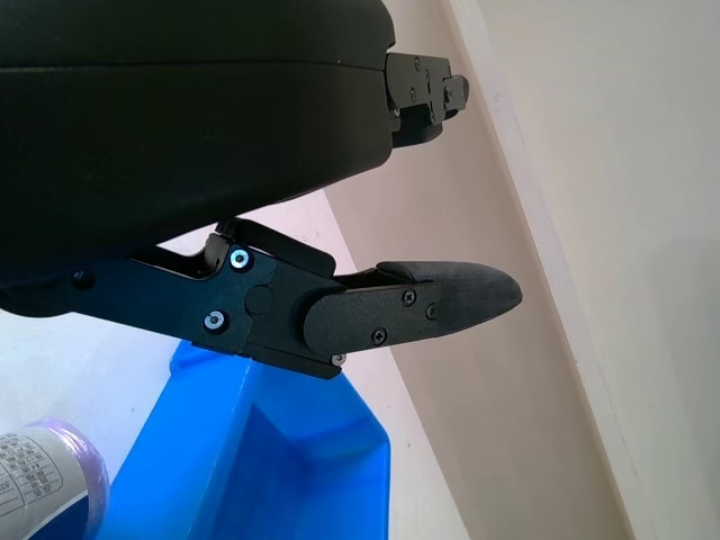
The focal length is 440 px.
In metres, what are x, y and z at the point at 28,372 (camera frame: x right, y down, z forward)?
(-0.143, 0.046, 0.189)

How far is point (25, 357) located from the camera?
0.621 ft

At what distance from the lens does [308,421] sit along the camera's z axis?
0.32m

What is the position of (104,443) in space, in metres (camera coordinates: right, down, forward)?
(-0.122, 0.085, 0.210)

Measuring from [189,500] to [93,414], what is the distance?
0.238 ft

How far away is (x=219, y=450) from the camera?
18.8 cm

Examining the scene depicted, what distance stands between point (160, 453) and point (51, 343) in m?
0.07

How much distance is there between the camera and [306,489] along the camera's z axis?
324mm

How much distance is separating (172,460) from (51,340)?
79 millimetres

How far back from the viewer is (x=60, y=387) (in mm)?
199

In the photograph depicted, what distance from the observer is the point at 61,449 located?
0.16 meters

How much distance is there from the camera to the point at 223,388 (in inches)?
8.62

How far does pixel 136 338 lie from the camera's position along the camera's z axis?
241 mm

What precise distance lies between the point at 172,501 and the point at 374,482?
16.4 centimetres

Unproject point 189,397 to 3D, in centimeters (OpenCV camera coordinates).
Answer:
(-8.7, 6.8, 22.7)

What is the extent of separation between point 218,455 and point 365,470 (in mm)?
159

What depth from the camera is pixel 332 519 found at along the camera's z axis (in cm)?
29.8
